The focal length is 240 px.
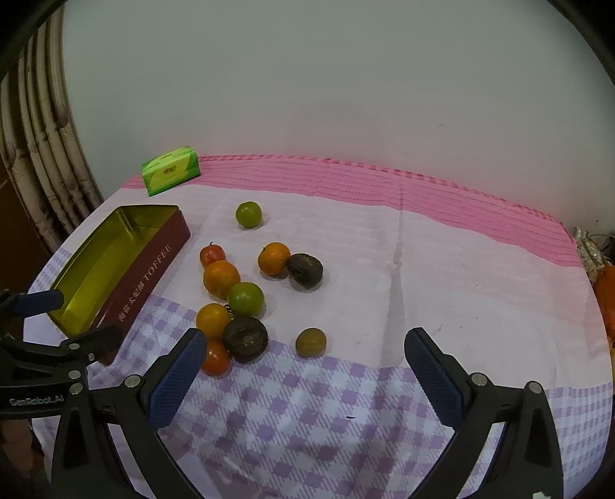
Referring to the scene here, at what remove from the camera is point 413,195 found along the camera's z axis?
37.0 centimetres

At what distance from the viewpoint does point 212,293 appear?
231mm

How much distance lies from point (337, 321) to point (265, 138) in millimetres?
439

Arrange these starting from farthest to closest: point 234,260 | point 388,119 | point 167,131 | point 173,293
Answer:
point 167,131, point 388,119, point 234,260, point 173,293

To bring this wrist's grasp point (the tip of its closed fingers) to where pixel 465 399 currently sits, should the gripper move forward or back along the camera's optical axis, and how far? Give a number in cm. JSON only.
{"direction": "back", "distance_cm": 7.6}

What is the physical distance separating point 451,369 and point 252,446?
15.8cm

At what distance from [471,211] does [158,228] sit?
1.788 ft

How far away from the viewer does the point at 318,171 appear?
43.3 centimetres

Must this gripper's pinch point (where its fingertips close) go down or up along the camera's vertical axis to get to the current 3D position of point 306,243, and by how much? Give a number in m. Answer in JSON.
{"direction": "up", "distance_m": 0.059}

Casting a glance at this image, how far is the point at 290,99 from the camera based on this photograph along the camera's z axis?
0.398m

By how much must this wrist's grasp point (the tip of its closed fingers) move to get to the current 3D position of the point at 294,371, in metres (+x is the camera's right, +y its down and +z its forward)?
(-0.011, 0.058, 0.057)

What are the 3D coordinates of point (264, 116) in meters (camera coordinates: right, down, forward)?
(-0.090, -0.313, 0.439)

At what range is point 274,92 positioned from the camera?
1.289ft

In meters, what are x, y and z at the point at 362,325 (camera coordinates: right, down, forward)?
(0.054, 0.061, 0.215)

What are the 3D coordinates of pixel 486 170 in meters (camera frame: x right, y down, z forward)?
(0.370, -0.186, 0.354)

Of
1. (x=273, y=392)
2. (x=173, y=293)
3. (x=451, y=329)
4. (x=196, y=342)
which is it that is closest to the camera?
(x=196, y=342)

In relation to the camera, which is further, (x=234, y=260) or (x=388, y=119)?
(x=388, y=119)

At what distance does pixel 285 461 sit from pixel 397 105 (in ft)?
1.715

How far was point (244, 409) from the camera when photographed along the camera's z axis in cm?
16.0

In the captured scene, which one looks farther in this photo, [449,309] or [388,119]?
[388,119]

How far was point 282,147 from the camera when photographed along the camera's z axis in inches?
18.99

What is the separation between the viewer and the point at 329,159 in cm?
46.9

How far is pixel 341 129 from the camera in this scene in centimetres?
41.7

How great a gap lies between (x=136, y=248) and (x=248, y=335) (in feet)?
0.864

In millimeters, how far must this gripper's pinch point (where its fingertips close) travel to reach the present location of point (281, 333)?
93

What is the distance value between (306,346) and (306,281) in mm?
68

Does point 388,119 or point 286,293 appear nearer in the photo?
point 286,293
